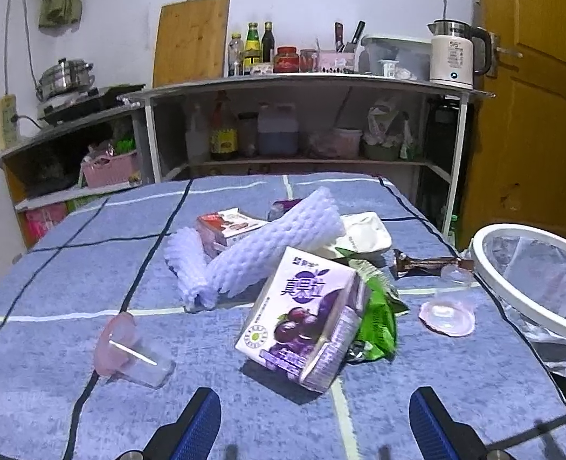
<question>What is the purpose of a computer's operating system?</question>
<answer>An operating system manages a computer's hardware and provides services on which other programs run.</answer>
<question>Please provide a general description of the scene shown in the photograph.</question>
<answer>A surface covered with a blue cloth patterned with dark and light lines holds a purple and white drink carton, several wrappers, lavender foam netting and other discarded packaging. A lined bin stands to the right, and the tips of a gripper are visible at the lower edge. Behind the surface, shelves hold bottles, jars, containers and an electric kettle.</answer>
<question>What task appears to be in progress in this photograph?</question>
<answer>The gripper appears to be in the process of clearing discarded packaging from the cloth-covered surface, possibly into the nearby bin.</answer>
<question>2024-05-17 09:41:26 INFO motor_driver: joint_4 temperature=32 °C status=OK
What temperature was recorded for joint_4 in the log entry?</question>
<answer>The recorded temperature for joint_4 was 32 °C.</answer>
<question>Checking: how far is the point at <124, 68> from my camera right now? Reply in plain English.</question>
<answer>The point at <124, 68> sits 1309 mm from the camera.</answer>
